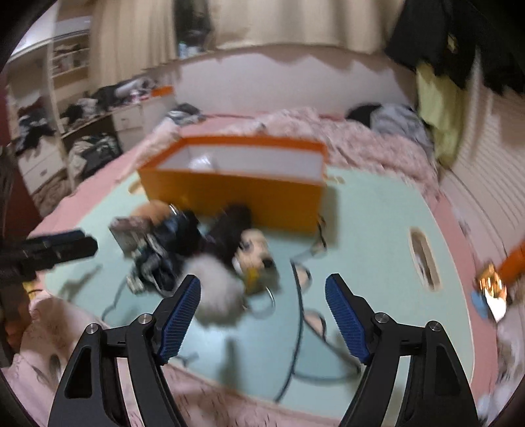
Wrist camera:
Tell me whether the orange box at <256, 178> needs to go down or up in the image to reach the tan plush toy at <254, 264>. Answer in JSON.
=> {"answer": "down"}
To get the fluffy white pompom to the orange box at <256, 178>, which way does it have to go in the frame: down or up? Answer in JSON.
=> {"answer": "up"}
